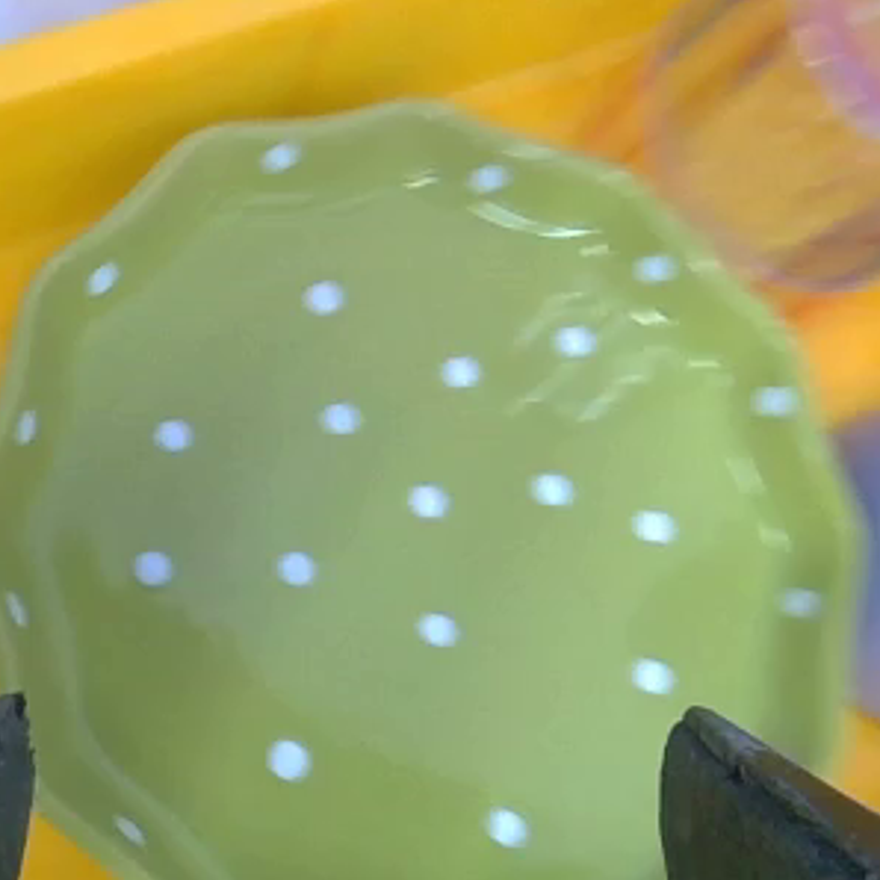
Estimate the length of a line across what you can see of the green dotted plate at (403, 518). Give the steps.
True size ≈ 19.0 cm
Edges: (118, 872), (702, 249)
Apparent size = sqrt((702 - 118)^2 + (872 - 249)^2) = 854 px
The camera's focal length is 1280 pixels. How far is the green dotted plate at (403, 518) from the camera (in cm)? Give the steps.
Depth = focal length * true size / apparent size = 1280 * 19.0 / 854 = 28.5 cm
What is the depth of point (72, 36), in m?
0.241
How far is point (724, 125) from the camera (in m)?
0.278
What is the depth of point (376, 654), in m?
0.269
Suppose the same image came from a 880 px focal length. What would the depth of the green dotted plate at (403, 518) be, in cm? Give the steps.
Depth = focal length * true size / apparent size = 880 * 19.0 / 854 = 19.6 cm
